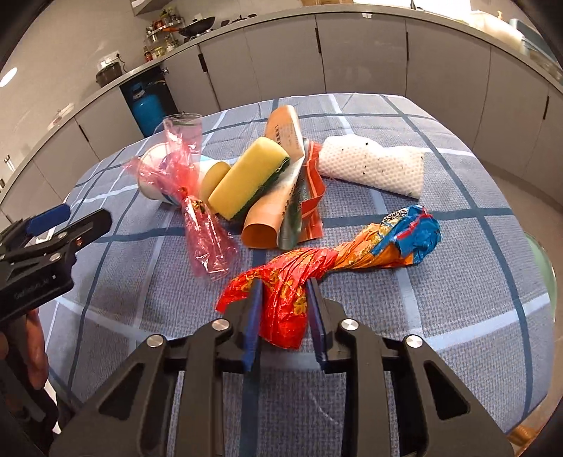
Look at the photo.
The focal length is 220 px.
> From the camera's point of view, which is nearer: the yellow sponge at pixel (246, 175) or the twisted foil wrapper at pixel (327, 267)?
the twisted foil wrapper
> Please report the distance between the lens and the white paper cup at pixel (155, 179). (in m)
0.149 meters
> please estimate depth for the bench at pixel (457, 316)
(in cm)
10.2 centimeters
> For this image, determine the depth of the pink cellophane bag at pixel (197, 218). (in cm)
14.6 centimeters
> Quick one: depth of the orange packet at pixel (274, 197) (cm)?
15.1 centimeters
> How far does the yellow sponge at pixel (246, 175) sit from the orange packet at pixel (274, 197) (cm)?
2.7 centimeters
